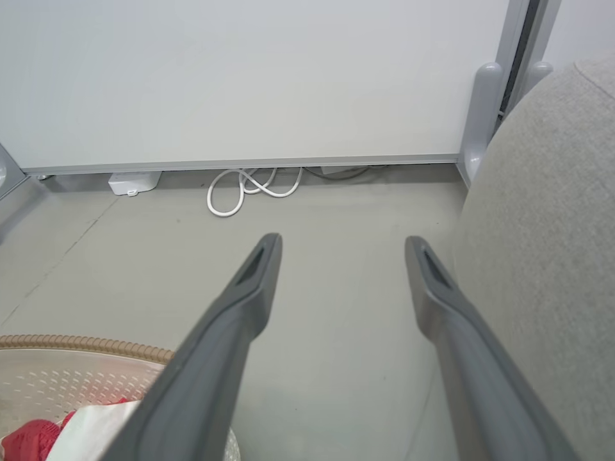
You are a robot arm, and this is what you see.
What is the distance between the camera and the grey sofa located at [612, 268]? Tell me briefly. 11.7 centimeters or so.
Find the distance between the white partition panel located at [227, 77] and the camera. Tell me briefly. The white partition panel located at [227, 77] sits about 52.6 centimeters away.
How far does the camera sit from point [485, 267]? Tell me briefly. Approximately 24.2 centimeters.
Need depth of point [295, 443] from the camera. Tell me briefly. Point [295, 443] sits about 34.9 centimeters away.
Depth of point [305, 196] from the viewer? Tell me briefly. I'd estimate 65.9 centimeters.
Which of these is closer to the viewer: point [207, 323] or point [43, 359]? Tell me briefly. Should be point [207, 323].
Checking: how far is point [440, 296] from my camera right now? Tell me briefly. Looks like 7.5 centimeters.
What's the depth to point [244, 291]? Tell me briefly. Point [244, 291] sits about 8.4 centimeters away.
